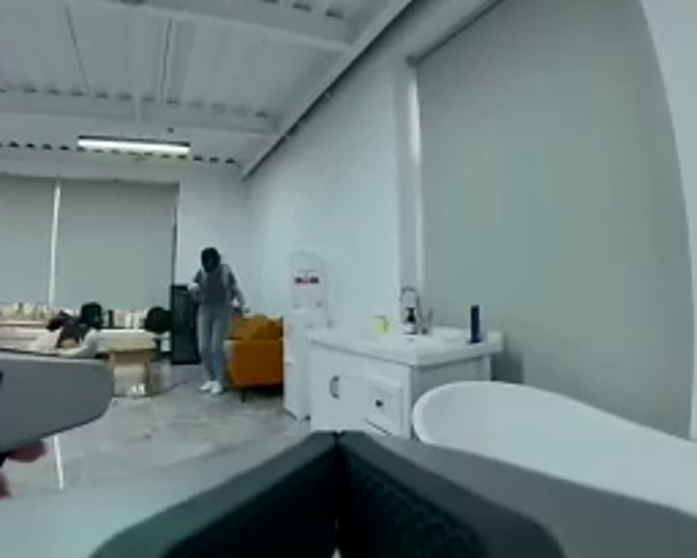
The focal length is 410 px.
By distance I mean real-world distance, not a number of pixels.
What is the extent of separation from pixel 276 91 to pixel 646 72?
10.648 feet

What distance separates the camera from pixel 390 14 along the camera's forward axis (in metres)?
2.25

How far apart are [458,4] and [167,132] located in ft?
11.93

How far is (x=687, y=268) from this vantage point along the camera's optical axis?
1.19 metres

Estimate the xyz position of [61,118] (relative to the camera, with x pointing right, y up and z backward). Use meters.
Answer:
(-2.908, 1.564, -3.407)

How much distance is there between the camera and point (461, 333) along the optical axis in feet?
6.77

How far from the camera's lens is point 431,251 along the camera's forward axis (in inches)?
97.50

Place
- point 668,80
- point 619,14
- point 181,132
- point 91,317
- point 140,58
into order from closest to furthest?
point 668,80 → point 619,14 → point 140,58 → point 181,132 → point 91,317

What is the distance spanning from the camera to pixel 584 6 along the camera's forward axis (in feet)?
4.66

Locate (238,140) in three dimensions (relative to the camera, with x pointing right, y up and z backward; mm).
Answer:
(-1374, 1711, -4788)

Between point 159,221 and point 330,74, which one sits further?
point 159,221

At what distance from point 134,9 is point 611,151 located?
267.0 cm

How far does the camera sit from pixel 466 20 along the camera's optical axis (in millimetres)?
2075

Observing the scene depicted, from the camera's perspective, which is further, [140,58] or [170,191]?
[170,191]

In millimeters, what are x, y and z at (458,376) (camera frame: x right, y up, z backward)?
(471, -425, -1731)

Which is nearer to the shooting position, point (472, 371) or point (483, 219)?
point (472, 371)

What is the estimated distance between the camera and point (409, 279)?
2528 millimetres

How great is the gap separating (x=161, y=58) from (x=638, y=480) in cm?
394.9

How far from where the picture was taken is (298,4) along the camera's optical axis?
7.785 ft

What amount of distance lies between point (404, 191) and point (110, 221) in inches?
165.96

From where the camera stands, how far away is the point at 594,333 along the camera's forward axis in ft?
5.01

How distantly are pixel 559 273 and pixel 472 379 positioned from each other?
59.7 centimetres

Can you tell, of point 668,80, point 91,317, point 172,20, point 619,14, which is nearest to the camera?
point 668,80
